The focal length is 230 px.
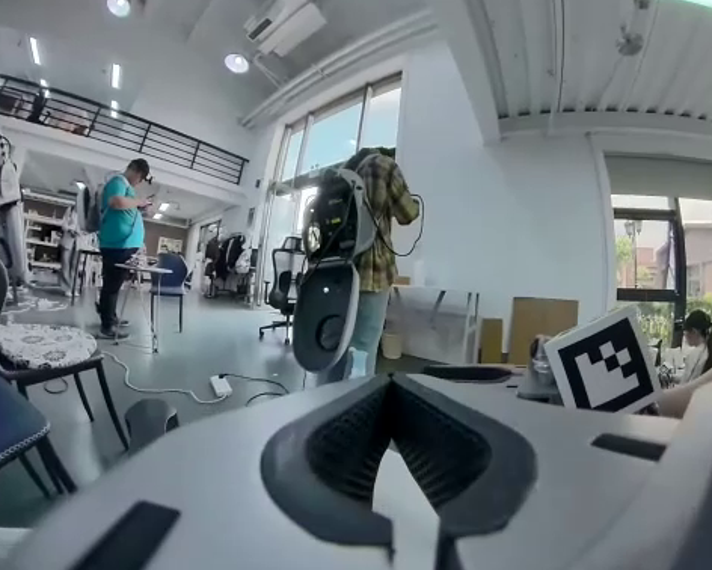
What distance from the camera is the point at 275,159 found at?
4.50 m

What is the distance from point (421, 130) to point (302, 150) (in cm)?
280.2

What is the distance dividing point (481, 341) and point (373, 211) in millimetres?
1741

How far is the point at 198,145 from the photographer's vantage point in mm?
4040

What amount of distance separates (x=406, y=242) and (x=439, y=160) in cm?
102.4

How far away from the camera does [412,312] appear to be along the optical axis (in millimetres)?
2246

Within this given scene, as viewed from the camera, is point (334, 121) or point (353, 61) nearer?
point (353, 61)

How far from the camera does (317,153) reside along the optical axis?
396.8 cm

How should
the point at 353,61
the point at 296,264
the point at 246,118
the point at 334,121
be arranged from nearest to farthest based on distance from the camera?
the point at 296,264 < the point at 353,61 < the point at 334,121 < the point at 246,118

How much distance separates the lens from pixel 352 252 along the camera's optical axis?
2.857 feet

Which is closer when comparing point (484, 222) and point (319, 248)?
point (319, 248)

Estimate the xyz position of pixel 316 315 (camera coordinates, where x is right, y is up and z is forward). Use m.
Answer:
(-0.171, -0.133, 0.973)

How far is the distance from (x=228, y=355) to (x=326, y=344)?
136.3 cm

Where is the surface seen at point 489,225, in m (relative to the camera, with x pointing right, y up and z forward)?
(1.296, 0.569, 1.928)

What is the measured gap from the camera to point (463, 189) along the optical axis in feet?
6.78

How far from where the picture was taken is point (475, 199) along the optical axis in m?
2.00

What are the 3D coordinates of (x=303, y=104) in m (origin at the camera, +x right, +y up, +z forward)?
(-1.204, 3.748, 3.923)

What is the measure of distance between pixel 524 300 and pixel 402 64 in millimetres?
4021

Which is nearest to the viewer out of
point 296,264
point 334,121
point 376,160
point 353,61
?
point 376,160

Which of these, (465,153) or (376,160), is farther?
(465,153)

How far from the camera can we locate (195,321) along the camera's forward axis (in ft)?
8.52

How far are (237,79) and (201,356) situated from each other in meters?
5.81

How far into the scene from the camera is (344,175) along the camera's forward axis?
0.88m
